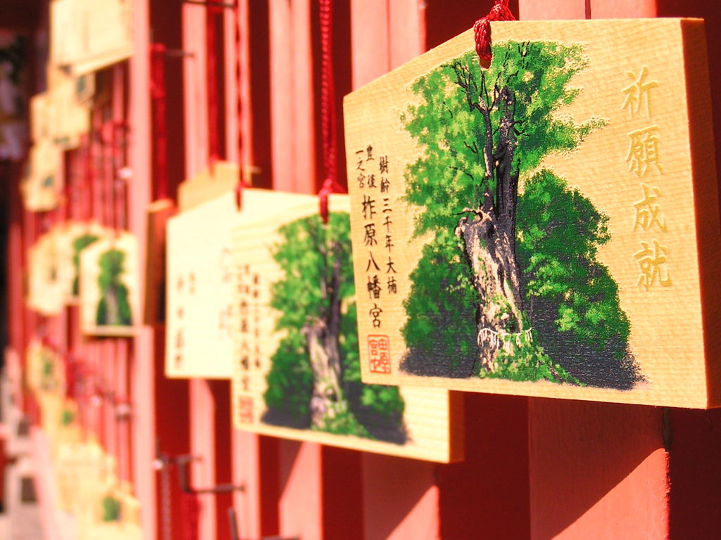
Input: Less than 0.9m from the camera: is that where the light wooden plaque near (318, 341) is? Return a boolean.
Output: True
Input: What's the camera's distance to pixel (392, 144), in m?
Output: Roughly 0.376m from the viewpoint.
